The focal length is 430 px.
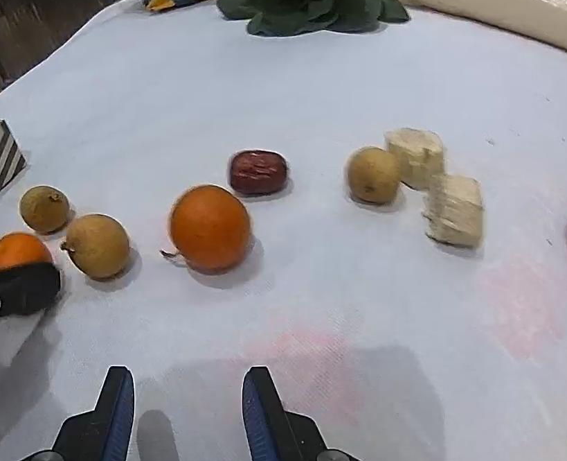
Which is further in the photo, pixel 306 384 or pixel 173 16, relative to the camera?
pixel 173 16

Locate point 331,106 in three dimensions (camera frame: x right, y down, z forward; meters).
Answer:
(0.032, -0.075, 0.252)

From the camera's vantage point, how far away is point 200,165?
0.219m

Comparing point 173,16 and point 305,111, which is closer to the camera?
point 305,111

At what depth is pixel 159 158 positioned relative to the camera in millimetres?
228

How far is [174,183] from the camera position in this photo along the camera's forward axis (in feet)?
0.692

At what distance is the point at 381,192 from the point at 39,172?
200 millimetres

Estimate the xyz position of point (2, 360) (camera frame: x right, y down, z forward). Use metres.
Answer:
(-0.112, 0.052, 0.140)

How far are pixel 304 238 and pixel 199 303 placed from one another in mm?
52

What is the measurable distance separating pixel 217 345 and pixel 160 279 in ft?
0.134

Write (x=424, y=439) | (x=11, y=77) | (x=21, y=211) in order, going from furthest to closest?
(x=11, y=77) → (x=21, y=211) → (x=424, y=439)

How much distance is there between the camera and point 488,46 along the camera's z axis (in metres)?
0.322

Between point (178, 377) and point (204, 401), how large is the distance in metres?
0.013

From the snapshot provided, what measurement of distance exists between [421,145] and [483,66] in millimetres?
163

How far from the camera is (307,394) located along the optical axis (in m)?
0.131

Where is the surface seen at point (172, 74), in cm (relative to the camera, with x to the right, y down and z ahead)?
(-8.1, -12.3, 31.0)

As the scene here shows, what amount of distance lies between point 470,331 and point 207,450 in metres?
0.100

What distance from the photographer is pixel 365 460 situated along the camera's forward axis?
0.114m

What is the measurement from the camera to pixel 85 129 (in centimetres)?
26.4

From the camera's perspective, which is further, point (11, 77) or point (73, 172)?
point (11, 77)

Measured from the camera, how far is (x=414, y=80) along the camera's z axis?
275 mm

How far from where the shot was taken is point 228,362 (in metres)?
0.140

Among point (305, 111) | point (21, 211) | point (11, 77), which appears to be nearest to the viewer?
point (21, 211)
